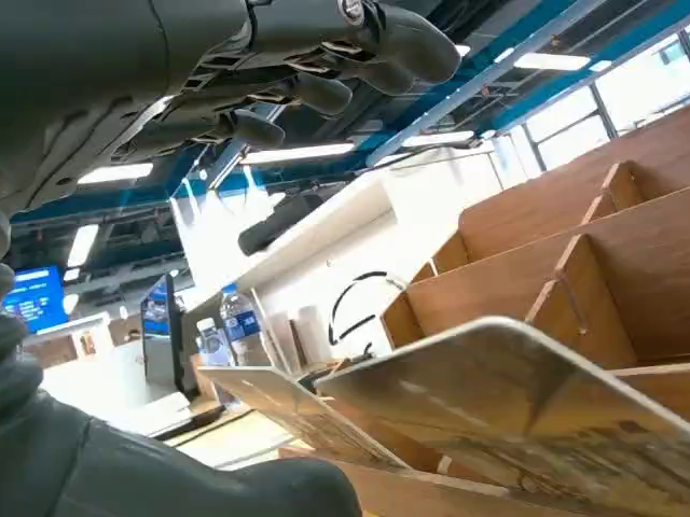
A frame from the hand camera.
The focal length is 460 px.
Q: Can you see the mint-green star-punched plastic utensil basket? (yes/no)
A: No
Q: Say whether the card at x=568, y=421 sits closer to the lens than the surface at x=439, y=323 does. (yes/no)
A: Yes
